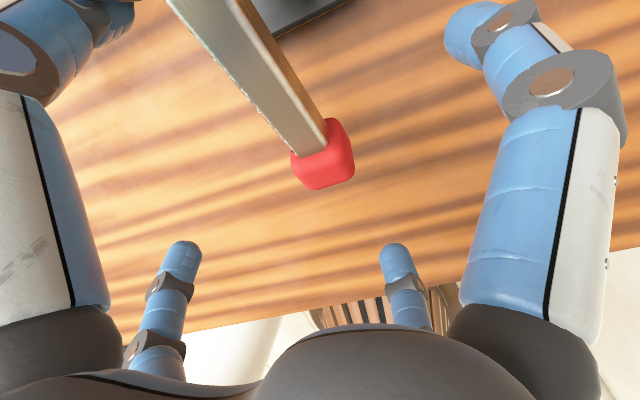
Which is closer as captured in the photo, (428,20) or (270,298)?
(428,20)

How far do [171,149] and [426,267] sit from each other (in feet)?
0.935

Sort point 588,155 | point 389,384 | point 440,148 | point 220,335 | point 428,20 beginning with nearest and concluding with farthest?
1. point 389,384
2. point 588,155
3. point 428,20
4. point 440,148
5. point 220,335

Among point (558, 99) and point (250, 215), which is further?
point (250, 215)

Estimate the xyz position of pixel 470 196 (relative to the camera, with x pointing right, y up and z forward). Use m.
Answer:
(0.137, 0.003, 0.286)

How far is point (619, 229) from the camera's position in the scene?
285 millimetres

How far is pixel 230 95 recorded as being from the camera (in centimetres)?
26.4

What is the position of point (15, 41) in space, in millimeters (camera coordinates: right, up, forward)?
(-64, 33, 66)

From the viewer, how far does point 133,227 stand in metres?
0.358

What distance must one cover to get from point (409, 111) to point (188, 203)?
23.7cm

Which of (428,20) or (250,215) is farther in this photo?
(250,215)

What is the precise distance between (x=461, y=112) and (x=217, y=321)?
0.392m

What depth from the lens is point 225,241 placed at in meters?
0.352

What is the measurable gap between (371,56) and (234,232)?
223mm

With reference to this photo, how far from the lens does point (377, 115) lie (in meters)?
0.258

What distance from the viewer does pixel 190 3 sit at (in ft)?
0.353

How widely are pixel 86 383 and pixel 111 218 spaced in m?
0.374

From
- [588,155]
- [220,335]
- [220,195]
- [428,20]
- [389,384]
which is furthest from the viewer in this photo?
[220,335]

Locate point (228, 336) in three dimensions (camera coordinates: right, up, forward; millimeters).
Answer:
(-356, -531, 1219)

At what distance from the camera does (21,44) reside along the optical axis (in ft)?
0.219

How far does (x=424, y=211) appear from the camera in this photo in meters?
0.300

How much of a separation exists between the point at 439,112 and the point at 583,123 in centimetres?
19.9

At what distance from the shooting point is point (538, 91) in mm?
74
